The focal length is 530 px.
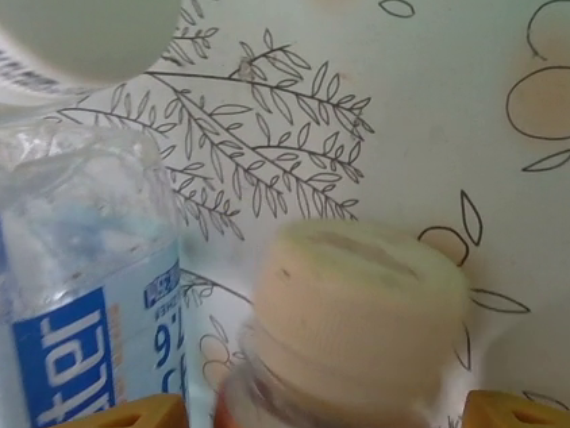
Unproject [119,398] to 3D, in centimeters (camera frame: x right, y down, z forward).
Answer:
(-3.0, 3.4, 9.8)

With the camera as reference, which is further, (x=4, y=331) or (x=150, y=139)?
(x=150, y=139)

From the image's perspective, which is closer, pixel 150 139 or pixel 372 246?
pixel 372 246

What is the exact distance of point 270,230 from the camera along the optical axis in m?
0.109

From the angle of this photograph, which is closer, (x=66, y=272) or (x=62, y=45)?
(x=62, y=45)

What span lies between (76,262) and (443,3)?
7.2 cm

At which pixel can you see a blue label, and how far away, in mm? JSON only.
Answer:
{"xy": [38, 322], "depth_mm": 84}

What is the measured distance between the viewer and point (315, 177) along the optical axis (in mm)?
100

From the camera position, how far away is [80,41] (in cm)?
7.0

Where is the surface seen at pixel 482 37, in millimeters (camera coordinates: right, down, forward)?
(30, -26, 78)

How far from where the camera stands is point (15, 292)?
85 mm

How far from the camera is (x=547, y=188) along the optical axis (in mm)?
79

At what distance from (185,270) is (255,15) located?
0.059 m

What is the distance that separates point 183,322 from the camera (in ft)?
0.430

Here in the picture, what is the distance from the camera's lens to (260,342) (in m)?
0.085

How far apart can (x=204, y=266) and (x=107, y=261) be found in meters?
0.031

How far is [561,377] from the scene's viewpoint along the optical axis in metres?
0.085

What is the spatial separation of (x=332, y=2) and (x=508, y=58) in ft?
0.100

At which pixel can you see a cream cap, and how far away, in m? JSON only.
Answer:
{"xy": [342, 377], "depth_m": 0.079}
